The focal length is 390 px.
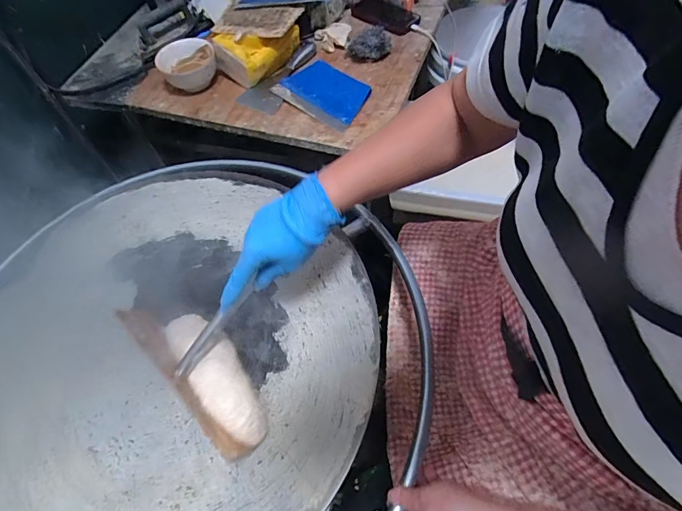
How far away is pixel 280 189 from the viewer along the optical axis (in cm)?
62.8

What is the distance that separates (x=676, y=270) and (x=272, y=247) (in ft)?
1.026

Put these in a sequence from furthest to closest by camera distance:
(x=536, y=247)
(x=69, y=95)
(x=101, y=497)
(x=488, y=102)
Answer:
1. (x=69, y=95)
2. (x=101, y=497)
3. (x=488, y=102)
4. (x=536, y=247)

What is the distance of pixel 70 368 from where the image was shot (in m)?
0.496

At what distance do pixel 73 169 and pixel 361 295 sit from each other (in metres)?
0.870

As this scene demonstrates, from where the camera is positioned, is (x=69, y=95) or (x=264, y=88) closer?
(x=264, y=88)

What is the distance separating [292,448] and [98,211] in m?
0.501

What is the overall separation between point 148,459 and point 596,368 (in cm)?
45.4

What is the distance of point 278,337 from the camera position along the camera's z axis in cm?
49.6

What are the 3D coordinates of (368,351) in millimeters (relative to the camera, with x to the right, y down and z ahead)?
(34, 118, 476)

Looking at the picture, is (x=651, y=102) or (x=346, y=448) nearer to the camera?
(x=651, y=102)

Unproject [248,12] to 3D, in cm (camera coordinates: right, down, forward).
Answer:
(-18.8, -49.1, 77.7)

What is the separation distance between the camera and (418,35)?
85.1 cm

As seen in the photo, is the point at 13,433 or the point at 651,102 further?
the point at 13,433

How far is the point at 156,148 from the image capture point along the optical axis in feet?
3.345

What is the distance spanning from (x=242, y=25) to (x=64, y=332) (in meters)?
0.633

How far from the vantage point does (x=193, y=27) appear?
0.925 meters

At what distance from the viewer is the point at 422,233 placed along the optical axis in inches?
25.48

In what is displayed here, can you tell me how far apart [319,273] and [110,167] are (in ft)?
2.643

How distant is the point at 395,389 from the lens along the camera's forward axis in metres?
0.583

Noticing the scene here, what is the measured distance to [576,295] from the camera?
0.263 m

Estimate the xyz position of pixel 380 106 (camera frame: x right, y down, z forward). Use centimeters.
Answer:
(7.5, -28.6, 74.1)

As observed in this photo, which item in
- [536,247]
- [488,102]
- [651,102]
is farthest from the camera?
[488,102]
